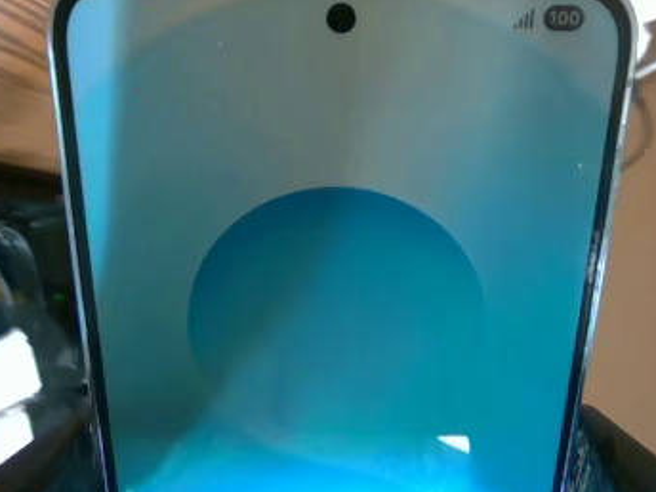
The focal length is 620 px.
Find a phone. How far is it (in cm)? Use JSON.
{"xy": [342, 128], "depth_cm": 7.6}
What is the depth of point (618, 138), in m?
0.075
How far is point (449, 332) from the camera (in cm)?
8.3
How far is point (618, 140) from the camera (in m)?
0.075
